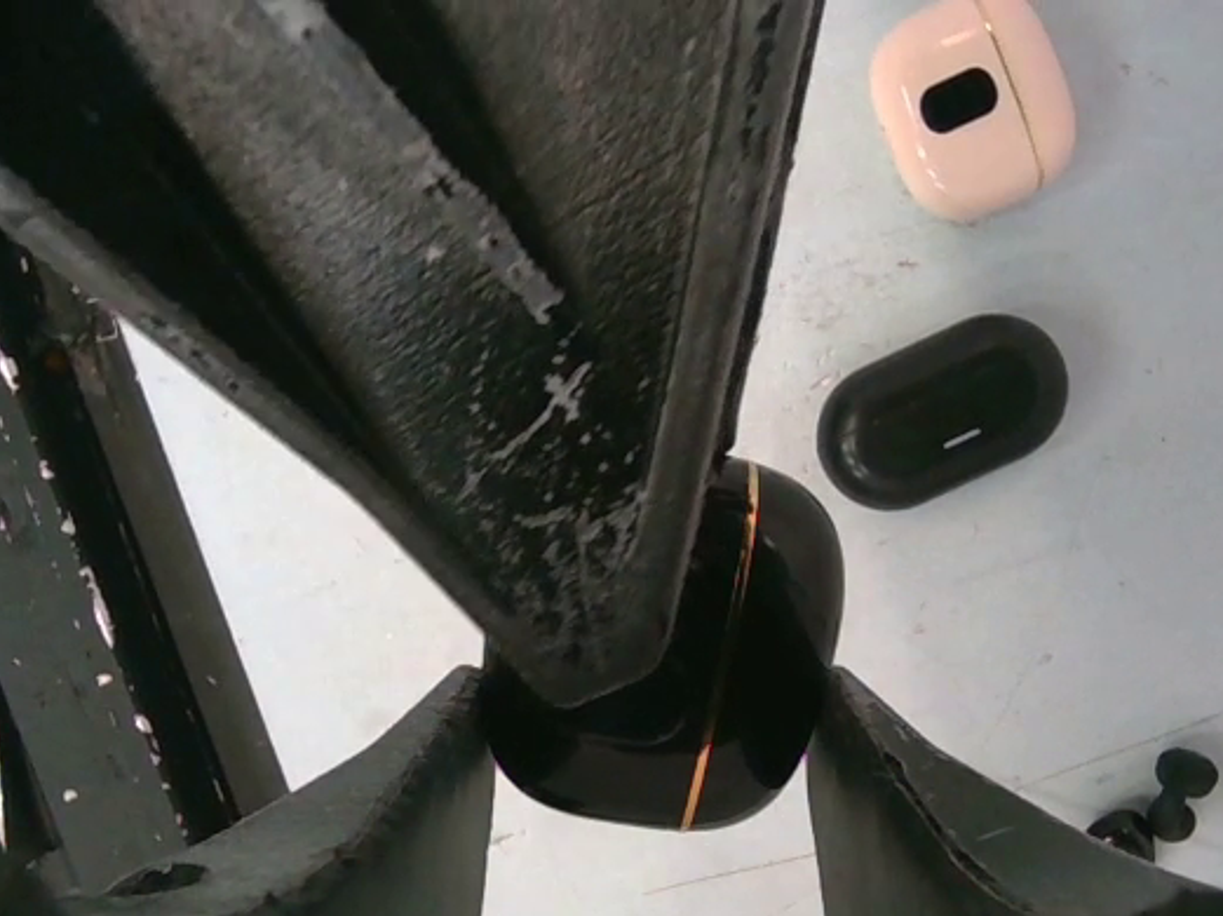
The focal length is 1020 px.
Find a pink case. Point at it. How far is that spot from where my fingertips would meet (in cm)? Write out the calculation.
Where the fingertips would meet: pixel (651, 687), depth ≈ 14.9 cm
Pink case: pixel (975, 165), depth ≈ 25.1 cm
Forward = object depth − fingertip depth = 25.1 − 14.9 = 10.2 cm
Right of the fingertips ≈ 8.0 cm
Down from the fingertips ≈ -11.8 cm
Distance = √(forward² + right² + down²) = √(10.2² + 8.0² + (-11.8)²) = 17.5 cm
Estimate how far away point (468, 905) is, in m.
0.118
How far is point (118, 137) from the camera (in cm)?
6.9
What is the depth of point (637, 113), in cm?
6.7
